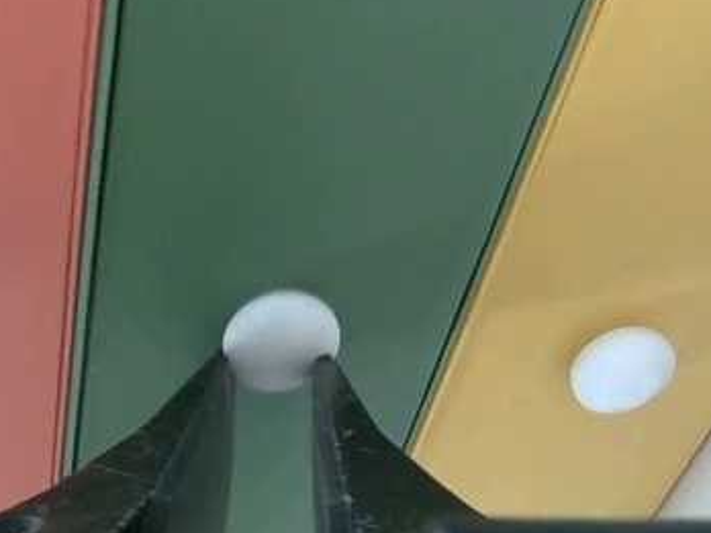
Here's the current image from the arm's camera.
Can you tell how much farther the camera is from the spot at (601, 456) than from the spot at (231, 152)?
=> 6.4cm.
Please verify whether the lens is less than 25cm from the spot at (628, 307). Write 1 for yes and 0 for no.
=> 1
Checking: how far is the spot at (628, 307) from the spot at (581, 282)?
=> 1.3cm.
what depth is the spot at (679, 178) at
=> 14.8cm.
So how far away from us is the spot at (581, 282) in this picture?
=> 15.8cm.
